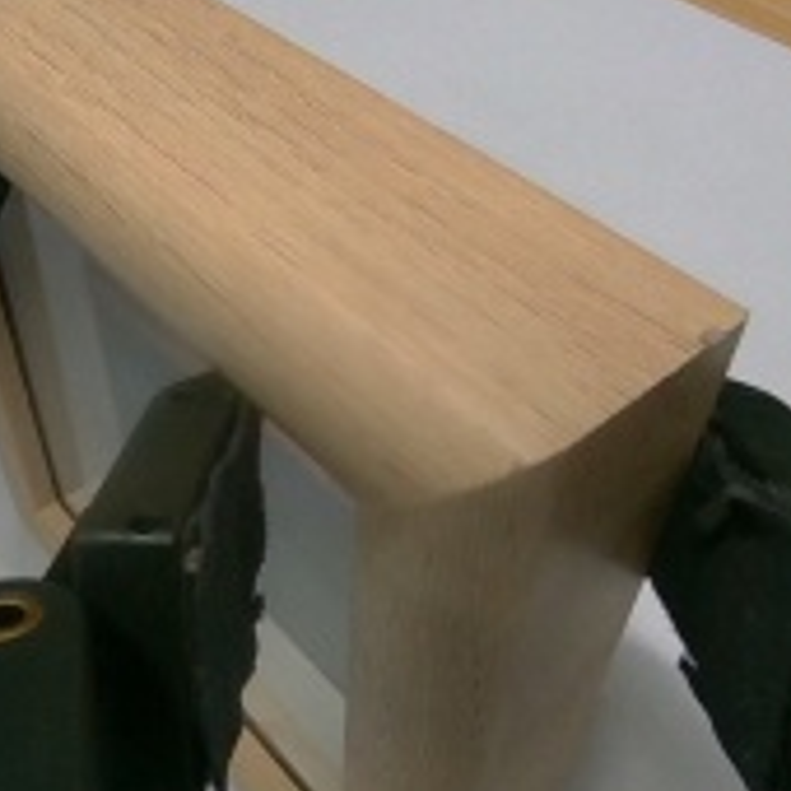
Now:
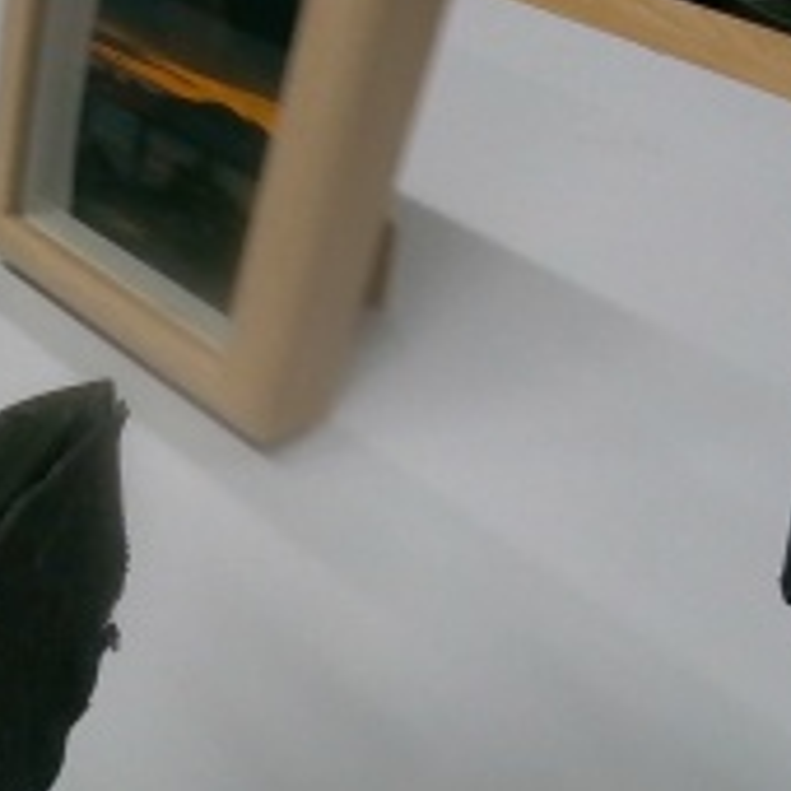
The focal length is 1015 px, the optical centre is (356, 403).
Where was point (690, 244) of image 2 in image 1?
out of view
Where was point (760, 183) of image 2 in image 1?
out of view
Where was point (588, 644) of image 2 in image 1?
out of view
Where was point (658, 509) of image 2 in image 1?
out of view
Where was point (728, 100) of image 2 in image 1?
out of view
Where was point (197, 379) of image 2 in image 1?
hidden
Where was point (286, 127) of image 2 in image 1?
hidden
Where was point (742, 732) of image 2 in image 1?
out of view
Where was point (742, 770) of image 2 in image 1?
out of view
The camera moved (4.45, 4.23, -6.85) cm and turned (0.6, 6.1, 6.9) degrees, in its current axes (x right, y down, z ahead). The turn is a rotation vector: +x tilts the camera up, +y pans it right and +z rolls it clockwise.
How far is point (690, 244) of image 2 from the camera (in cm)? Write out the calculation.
Same point in image 1: out of view, so can't triangulate
Depth ≈ 31.9 cm
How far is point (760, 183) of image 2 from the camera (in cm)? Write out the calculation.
Same point in image 1: out of view, so can't triangulate
Depth ≈ 34.4 cm
